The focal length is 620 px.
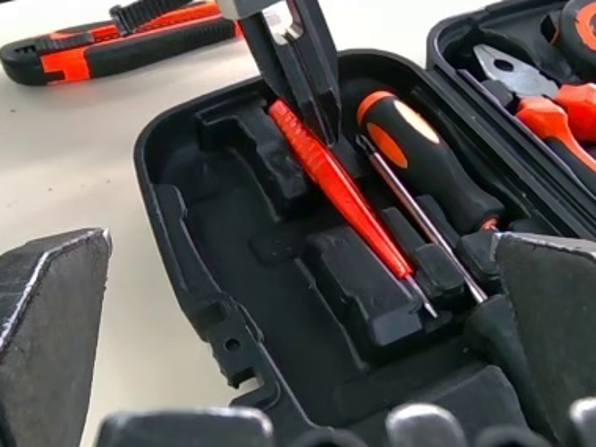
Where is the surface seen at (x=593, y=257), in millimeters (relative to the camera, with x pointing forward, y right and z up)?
(77, 36, -4)

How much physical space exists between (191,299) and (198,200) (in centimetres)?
6.5

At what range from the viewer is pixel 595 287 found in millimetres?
76

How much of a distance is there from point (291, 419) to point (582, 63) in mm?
219

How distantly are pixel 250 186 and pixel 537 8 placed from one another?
7.09 inches

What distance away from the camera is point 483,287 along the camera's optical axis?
0.741 ft

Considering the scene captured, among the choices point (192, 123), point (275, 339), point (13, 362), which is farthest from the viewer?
point (192, 123)

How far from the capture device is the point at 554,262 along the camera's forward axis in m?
0.085

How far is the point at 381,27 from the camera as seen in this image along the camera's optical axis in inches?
13.12

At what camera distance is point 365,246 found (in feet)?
0.776

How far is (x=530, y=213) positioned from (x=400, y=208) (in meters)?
0.050

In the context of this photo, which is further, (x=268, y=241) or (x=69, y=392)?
(x=268, y=241)

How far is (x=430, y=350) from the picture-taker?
22.3 centimetres

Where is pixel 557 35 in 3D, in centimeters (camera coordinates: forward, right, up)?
(31.1, 12.6, 9.2)

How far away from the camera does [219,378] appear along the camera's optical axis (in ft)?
0.728

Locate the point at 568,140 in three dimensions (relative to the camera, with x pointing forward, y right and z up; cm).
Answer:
(26.4, 11.1, 3.4)

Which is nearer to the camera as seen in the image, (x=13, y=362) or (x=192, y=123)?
(x=13, y=362)

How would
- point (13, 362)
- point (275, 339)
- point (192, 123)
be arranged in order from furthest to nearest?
point (192, 123), point (275, 339), point (13, 362)

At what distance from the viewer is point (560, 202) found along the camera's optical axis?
24.3cm

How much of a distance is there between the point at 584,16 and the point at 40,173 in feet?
0.897

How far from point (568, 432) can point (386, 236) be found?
182 millimetres

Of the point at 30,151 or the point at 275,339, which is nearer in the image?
the point at 275,339

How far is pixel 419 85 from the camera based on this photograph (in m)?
0.286
